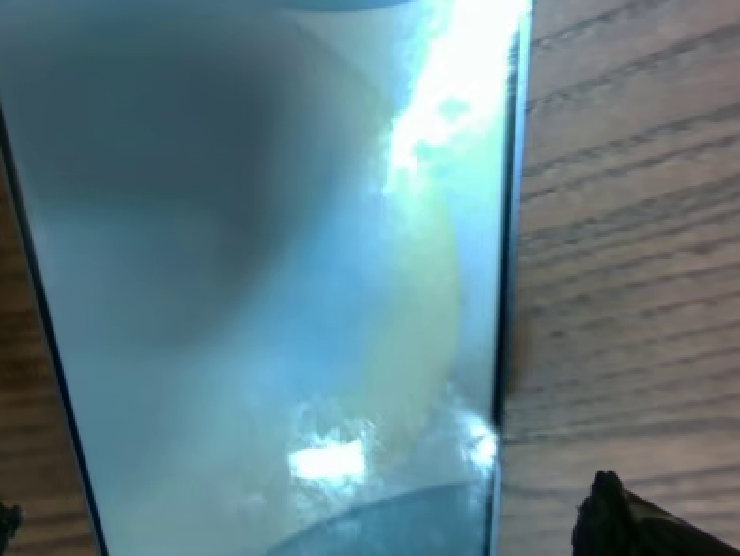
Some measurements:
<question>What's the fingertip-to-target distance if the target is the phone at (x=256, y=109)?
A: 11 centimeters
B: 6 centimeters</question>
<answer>B</answer>
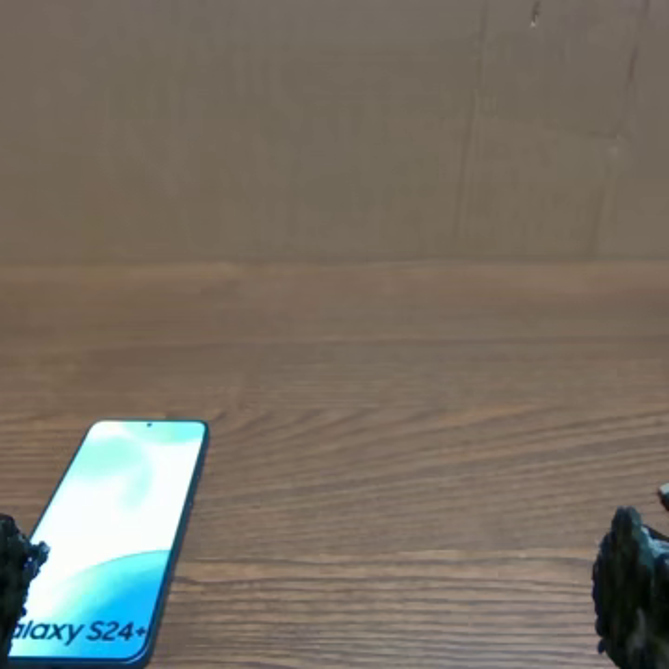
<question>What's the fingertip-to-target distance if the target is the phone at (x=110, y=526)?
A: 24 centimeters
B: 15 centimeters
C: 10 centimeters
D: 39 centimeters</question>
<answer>A</answer>
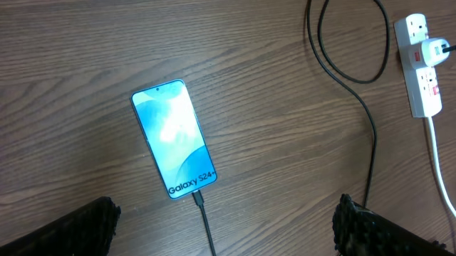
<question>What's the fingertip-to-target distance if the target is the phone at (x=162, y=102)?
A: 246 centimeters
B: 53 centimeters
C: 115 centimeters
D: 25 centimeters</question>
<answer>D</answer>
